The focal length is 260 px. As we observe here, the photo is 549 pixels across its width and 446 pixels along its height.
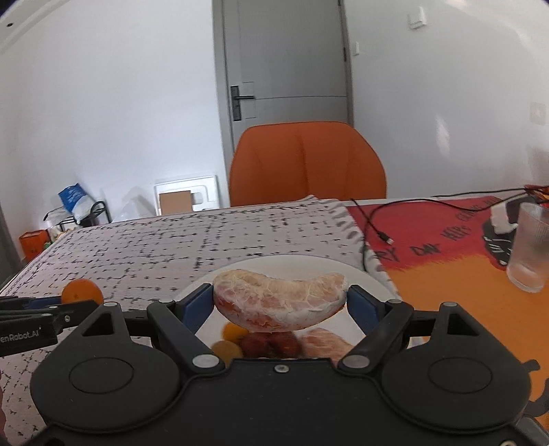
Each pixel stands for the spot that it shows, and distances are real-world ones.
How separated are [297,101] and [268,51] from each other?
390 mm

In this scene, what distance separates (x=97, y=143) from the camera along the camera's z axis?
145.2cm

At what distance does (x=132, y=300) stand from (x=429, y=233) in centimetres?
44.8

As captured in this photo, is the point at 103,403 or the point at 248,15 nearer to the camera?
the point at 103,403

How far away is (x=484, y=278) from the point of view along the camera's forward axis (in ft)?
0.83

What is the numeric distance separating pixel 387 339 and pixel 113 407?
0.237ft

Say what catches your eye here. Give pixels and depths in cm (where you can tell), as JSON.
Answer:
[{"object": "plate", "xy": [292, 266], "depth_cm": 26.0}, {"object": "black cable", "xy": [383, 235]}, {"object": "large peeled pomelo segment", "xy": [280, 300], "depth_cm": 11.9}, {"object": "glass tumbler", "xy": [530, 252]}]

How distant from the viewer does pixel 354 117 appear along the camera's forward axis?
5.066 feet

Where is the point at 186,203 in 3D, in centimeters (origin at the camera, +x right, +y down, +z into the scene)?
(-64.8, -15.3, 165.3)

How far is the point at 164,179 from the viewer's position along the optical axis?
5.338ft

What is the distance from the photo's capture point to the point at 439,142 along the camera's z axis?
2.505 ft

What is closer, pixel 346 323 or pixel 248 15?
pixel 346 323

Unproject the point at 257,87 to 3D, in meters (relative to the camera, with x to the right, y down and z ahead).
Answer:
(-0.157, -0.880, 1.446)

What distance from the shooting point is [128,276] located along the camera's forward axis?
11.98 inches

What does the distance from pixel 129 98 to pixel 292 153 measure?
4.605ft

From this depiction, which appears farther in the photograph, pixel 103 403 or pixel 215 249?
pixel 215 249

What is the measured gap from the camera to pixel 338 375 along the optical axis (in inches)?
2.04

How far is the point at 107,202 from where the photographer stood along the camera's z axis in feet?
5.38
